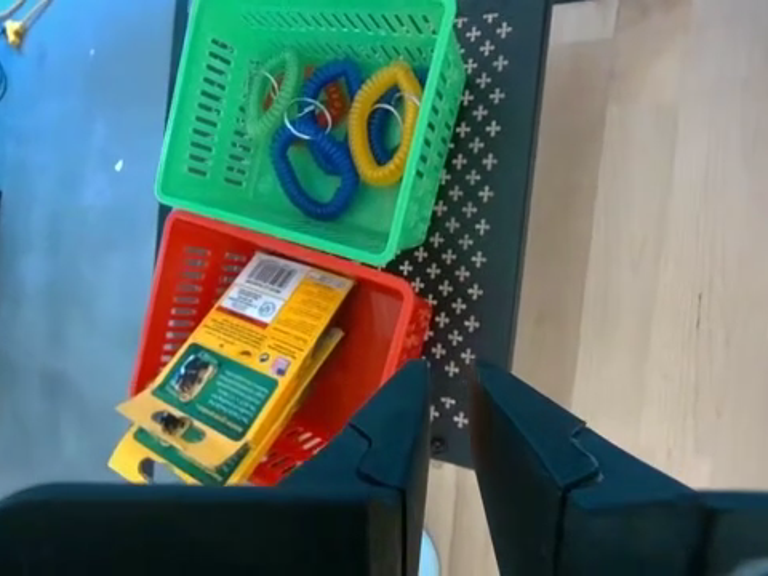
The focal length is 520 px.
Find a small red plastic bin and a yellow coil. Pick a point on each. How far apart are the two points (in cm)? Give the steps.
Small red plastic bin: at (207, 248), depth ≈ 29.4 cm
Yellow coil: at (396, 74), depth ≈ 25.6 cm
Offset across the image ≈ 13.6 cm
Depth offset = 29.4 − 25.6 = 3.8 cm
Straight-line distance = √(offset across the image² + depth offset²) = √(13.6² + 3.8²) = 14.1 cm
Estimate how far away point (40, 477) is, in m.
2.08
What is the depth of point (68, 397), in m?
2.01
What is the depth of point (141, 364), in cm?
28.4
